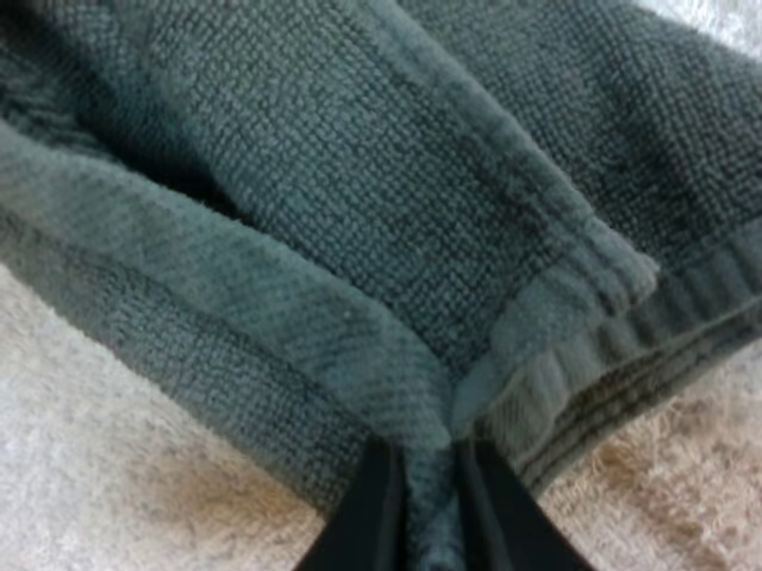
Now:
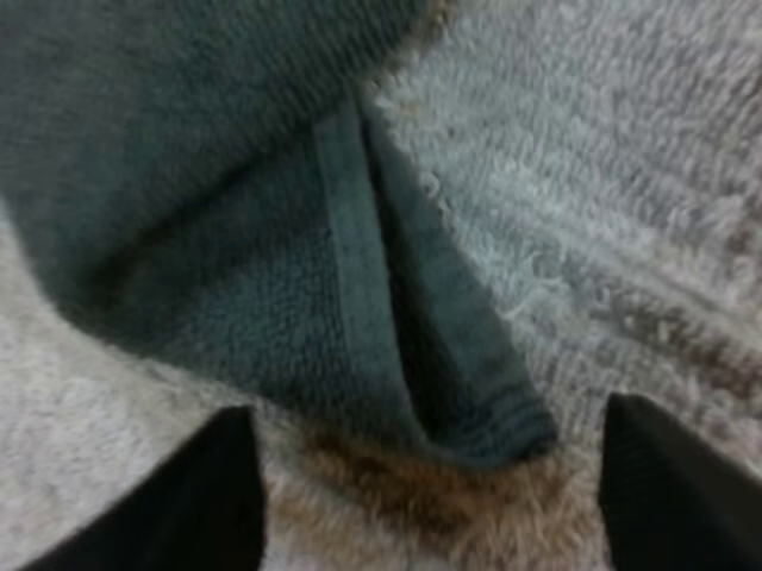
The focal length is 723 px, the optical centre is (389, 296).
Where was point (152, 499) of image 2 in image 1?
on the gripper
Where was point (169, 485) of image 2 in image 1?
on the gripper
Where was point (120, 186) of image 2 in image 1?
out of view
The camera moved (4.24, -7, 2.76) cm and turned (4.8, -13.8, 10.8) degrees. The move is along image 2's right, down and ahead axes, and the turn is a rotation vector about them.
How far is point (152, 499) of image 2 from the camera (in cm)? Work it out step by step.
In image 1: it moves with the camera, so can't triangulate
Depth ~ 8.8 cm
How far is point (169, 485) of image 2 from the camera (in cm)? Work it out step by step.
In image 1: it moves with the camera, so can't triangulate
Depth ~ 9.1 cm
